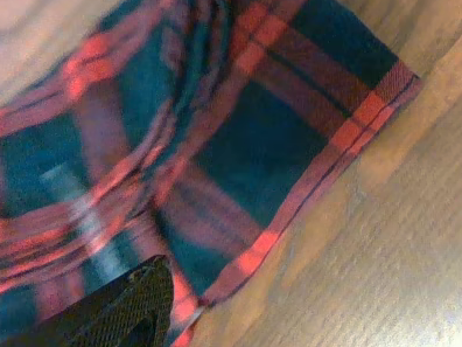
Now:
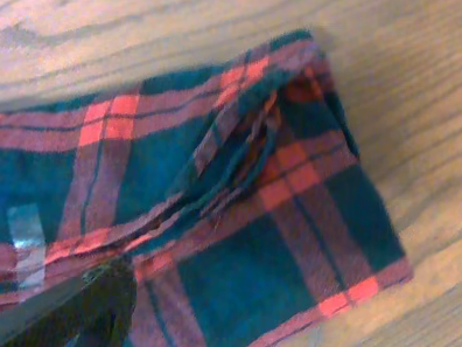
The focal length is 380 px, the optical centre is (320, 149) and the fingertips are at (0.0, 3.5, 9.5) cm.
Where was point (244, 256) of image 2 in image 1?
[244, 124]
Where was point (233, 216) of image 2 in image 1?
[222, 95]
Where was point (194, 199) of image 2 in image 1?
[180, 97]
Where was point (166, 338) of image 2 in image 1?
[210, 222]
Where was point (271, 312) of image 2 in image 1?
[289, 164]
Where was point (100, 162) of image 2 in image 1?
[95, 106]
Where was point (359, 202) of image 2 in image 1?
[330, 23]
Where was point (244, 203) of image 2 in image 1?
[227, 80]
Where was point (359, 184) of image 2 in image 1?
[323, 6]
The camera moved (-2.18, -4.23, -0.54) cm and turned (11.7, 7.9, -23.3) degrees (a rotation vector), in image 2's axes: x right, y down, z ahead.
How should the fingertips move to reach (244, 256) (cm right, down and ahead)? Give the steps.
Match in image 1: (244, 124)
Lens distortion: small
Corrected for the turn = (244, 124) rotated by (-11.7, -7.9, 23.3) degrees = (190, 160)
Disparity in y = 160 - 256 = -96 px
Pixels from centre = 160 - 149 = 11 px
Depth = (focal length · move down - pixels from centre · move ahead) / disparity = (380 · (-4.23) - 11 · (-0.54)) / (-96) = (-1607.4 - (-5.94)) / (-96) = -1601.46 / (-96) = 16.7 cm
Right of the camera = (x - centre x) · depth / focal length = (244 - 320) · 16.7 / 380 = -3.3 cm
Down from the camera = (y - centre y) · depth / focal length = (256 - 149) · 16.7 / 380 = 4.7 cm
Offset = (right, down, depth) - fingertips = (-3.3, 4.7, 16.7) - (0.0, 3.5, 9.5) = (-3.3, 1.2, 7.2) cm
Is that point where the fingertips would close? no
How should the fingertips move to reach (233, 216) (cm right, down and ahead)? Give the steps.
Match in image 1: (222, 95)
Lens distortion: small
Corrected for the turn = (222, 95) rotated by (-11.7, -7.9, 23.3) degrees = (182, 124)
Disparity in y = 124 - 216 = -92 px
Pixels from centre = 124 - 149 = -25 px
Depth = (focal length · move down - pixels from centre · move ahead) / disparity = (380 · (-4.23) - (-25) · (-0.54)) / (-92) = (-1607.4 - 13.5) / (-92) = -1620.9 / (-92) = 17.6 cm
Right of the camera = (x - centre x) · depth / focal length = (233 - 320) · 17.6 / 380 = -4.0 cm
Down from the camera = (y - centre y) · depth / focal length = (216 - 149) · 17.6 / 380 = 3.1 cm
Offset = (right, down, depth) - fingertips = (-4.0, 3.1, 17.6) - (0.0, 3.5, 9.5) = (-4.0, -0.4, 8.1) cm
Is that point where the fingertips would close? no
